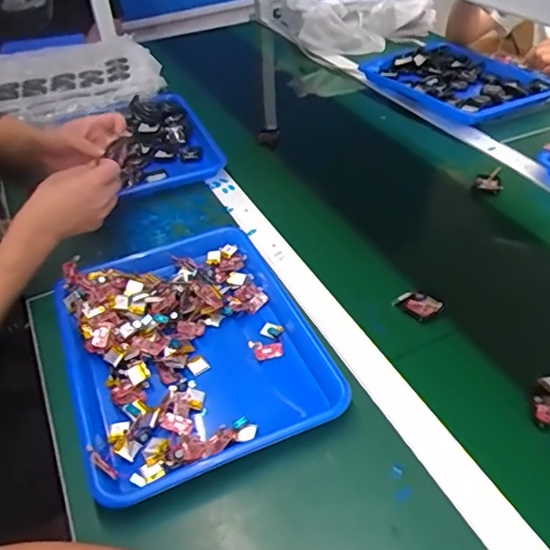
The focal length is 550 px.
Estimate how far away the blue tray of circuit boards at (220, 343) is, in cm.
60.6
